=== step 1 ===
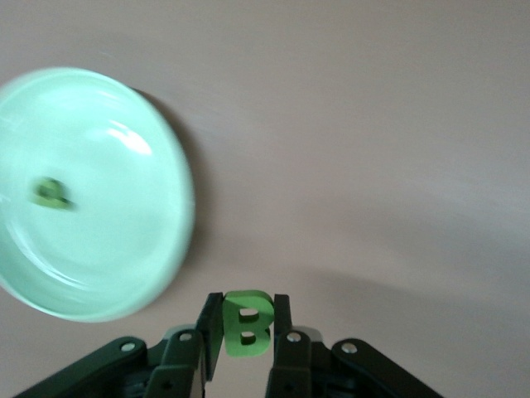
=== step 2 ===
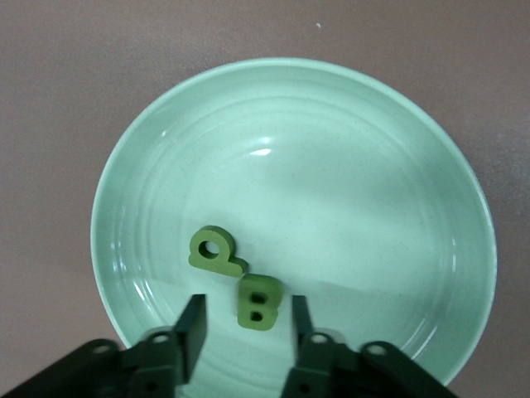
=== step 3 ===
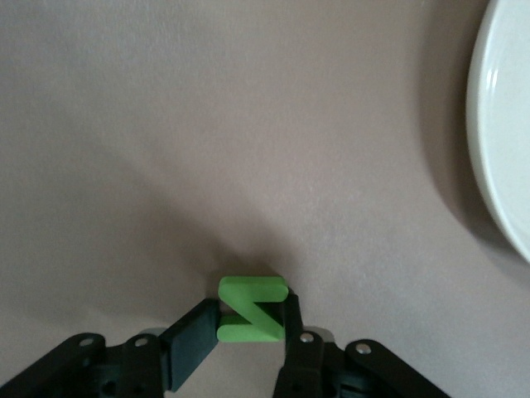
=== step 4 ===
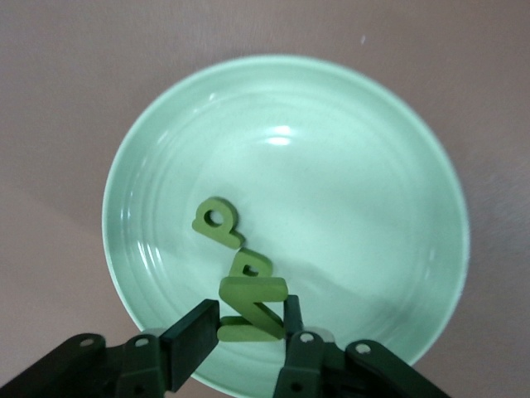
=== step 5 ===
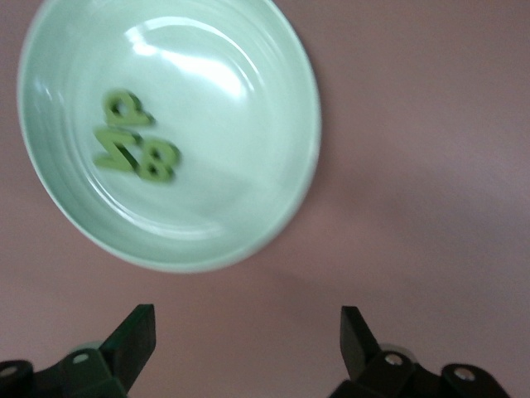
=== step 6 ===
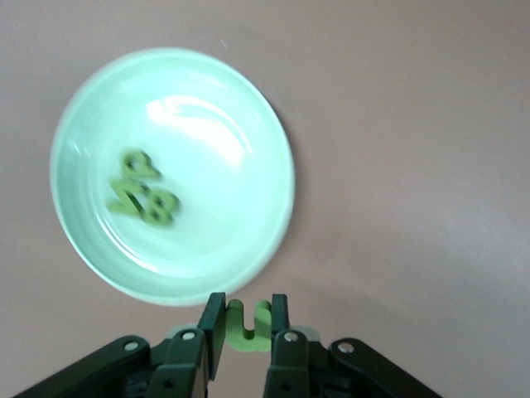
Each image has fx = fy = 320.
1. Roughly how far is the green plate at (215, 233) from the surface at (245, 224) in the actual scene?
Close to 2.8 centimeters.
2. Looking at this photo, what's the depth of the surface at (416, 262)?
26.0 centimeters or so.
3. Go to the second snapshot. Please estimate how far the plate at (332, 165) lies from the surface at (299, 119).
Around 2.8 centimeters.
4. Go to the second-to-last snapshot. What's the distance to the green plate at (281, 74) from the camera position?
19.9 centimeters, roughly.
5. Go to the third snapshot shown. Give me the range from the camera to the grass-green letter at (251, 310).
About 14.6 centimeters from the camera.
